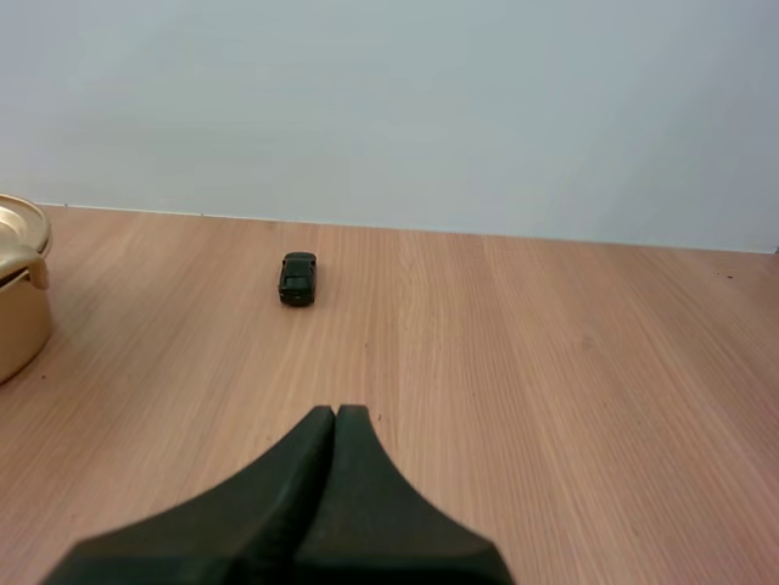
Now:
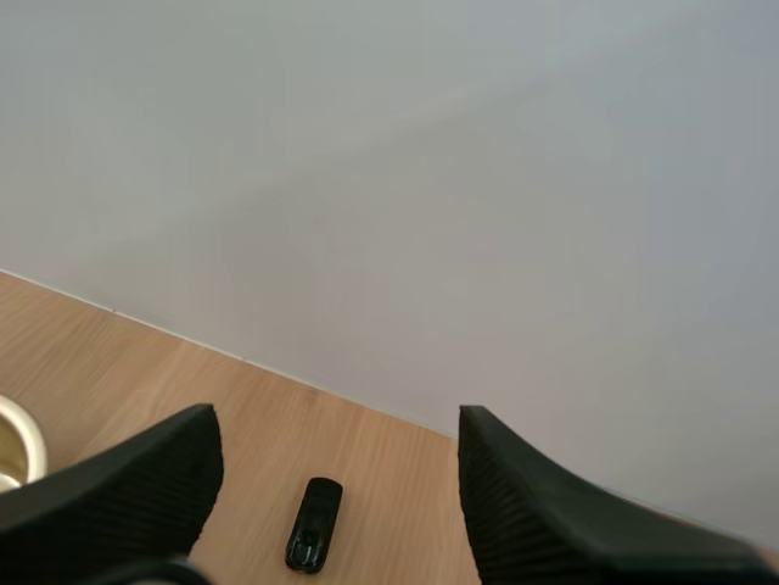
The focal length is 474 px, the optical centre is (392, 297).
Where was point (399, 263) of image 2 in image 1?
[314, 43]
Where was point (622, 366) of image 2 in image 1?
[505, 87]
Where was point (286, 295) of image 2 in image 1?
[227, 116]
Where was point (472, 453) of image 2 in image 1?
on the gripper
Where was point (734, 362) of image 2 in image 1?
[578, 51]
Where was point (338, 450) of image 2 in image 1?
[305, 247]
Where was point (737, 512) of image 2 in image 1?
[630, 214]
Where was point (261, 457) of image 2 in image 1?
[237, 260]
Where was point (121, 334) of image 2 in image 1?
[79, 216]
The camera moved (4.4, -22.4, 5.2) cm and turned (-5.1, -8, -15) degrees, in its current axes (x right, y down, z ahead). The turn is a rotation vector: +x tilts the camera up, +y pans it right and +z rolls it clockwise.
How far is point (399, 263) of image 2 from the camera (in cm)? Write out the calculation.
In image 1: (314, 43)
Lens distortion: small
Without the rotation = (314, 43) rotated by (5.1, 8, 15) degrees = (455, -16)
Disparity in y = -16 − 263 = -279 px
Pixels from centre = -16 − 297 = -313 px
Depth = (focal length × move down − pixels from centre × move ahead) ÷ disparity = (474 × (-22.4) − (-313) × 5.2) ÷ (-279) = (-10617.6 − (-1627.6)) ÷ (-279) = -8990 ÷ (-279) = 32.2 cm
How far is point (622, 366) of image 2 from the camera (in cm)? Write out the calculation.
In image 1: (505, 87)
Lens distortion: small
Without the rotation = (505, 87) rotated by (5.1, 8, 15) degrees = (646, 71)
Disparity in y = 71 − 366 = -295 px
Pixels from centre = 71 − 297 = -226 px
Depth = (focal length × move down − pixels from centre × move ahead) ÷ disparity = (474 × (-22.4) − (-226) × 5.2) ÷ (-295) = (-10617.6 − (-1175.2)) ÷ (-295) = -9442.4 ÷ (-295) = 32.0 cm
